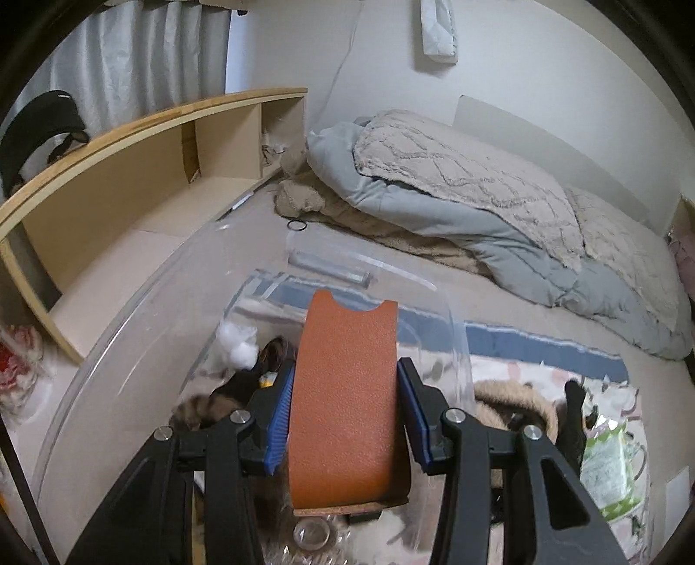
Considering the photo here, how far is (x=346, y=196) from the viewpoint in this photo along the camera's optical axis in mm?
559

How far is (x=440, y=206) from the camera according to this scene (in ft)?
1.78

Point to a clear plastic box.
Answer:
(130, 330)

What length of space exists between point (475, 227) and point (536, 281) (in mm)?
224

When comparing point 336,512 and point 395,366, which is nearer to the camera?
point 336,512

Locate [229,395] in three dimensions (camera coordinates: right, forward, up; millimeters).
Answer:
(-112, 229, -94)

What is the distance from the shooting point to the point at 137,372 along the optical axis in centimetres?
31.3

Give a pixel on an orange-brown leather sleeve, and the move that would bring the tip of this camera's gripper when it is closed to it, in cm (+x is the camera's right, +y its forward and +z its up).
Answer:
[345, 399], offset (0.0, -3.3, -0.4)

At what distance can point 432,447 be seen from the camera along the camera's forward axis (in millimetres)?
67

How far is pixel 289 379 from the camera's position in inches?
4.08

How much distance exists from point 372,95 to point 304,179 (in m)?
0.51

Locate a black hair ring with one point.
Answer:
(296, 226)

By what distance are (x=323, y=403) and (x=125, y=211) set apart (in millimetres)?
755

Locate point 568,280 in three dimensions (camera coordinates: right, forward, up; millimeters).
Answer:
(598, 529, 46)

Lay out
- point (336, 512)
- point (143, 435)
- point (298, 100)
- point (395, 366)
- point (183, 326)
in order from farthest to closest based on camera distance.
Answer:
point (298, 100) > point (183, 326) > point (143, 435) > point (395, 366) > point (336, 512)

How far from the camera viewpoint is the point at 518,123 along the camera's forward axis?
0.67 metres

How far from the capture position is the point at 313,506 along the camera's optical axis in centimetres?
7.4

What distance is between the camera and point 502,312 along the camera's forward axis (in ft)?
1.74

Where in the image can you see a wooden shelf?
(130, 173)

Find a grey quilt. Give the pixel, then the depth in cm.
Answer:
(456,208), 54.0 cm

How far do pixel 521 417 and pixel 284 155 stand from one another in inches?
33.36

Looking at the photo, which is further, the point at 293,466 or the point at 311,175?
the point at 311,175
